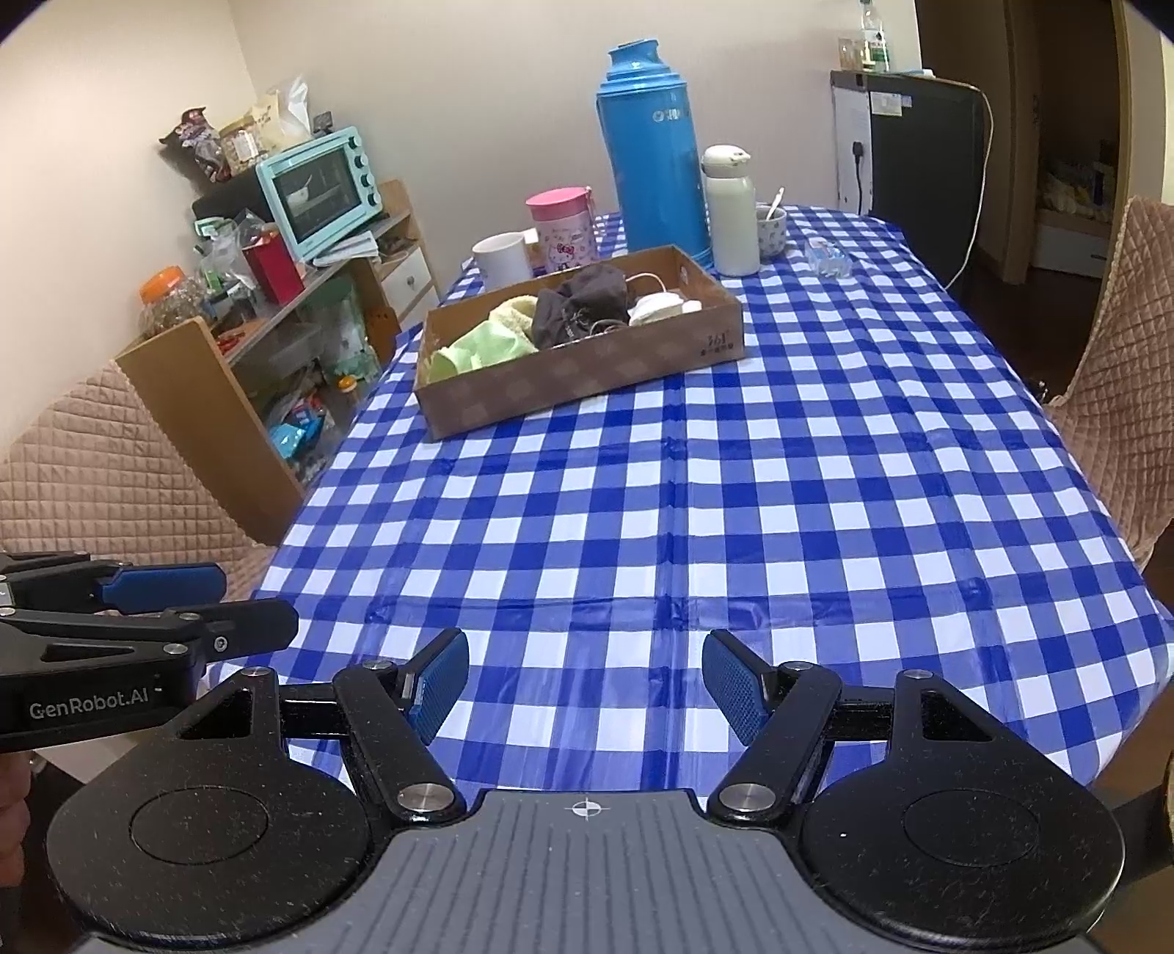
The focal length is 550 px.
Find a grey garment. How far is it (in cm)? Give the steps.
Position in the image: (593, 296)
Endpoints: (534, 317), (627, 288)
Size in the image = sqrt((627 - 534)^2 + (317 - 288)^2) = 97 px
True size: about 10.6 cm
Distance = focal length * true size / size in the image = 550 * 10.6 / 97 = 60.1 cm
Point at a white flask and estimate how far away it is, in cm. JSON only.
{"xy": [723, 164], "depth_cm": 59.7}
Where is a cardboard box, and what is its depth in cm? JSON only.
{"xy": [698, 339], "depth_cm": 52.6}
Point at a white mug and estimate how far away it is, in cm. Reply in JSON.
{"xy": [503, 260], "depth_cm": 75.9}
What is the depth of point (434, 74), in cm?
110.3
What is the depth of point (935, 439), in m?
0.412
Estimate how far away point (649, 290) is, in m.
0.694
